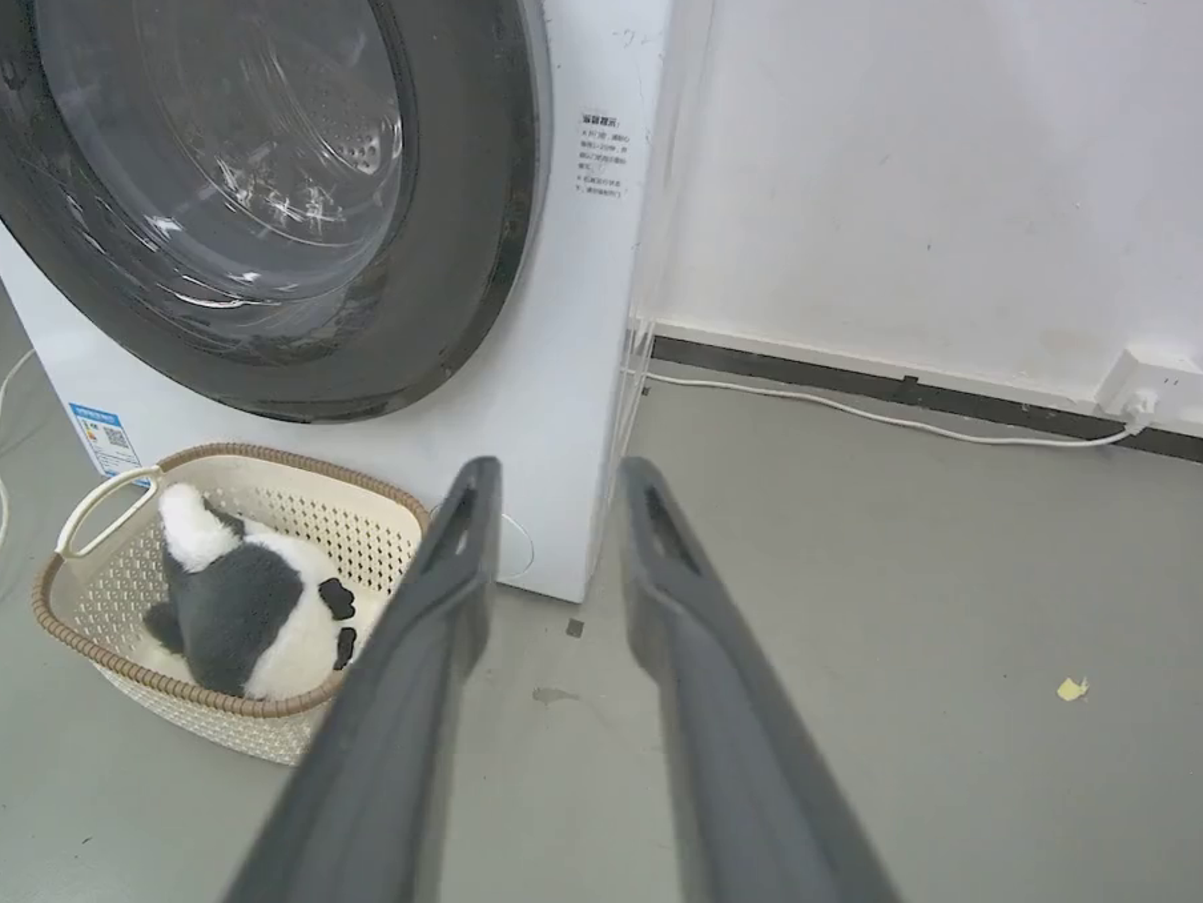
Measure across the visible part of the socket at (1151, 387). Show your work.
Real size ≈ 11.3 cm
Edges: (1107, 379), (1194, 395)
Size in pixels = √((1194 - 1107)² + (395 - 379)²) = 88 px
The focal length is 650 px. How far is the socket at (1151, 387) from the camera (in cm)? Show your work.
Depth = focal length · real size / size in pixels = 650 · 11.3 / 88 = 83.5 cm
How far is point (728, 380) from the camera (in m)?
1.038
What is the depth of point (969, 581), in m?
0.755
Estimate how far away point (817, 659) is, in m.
0.671
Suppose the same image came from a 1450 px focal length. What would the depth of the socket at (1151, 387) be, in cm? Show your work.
Depth = focal length · real size / size in pixels = 1450 · 11.3 / 88 = 186.2 cm
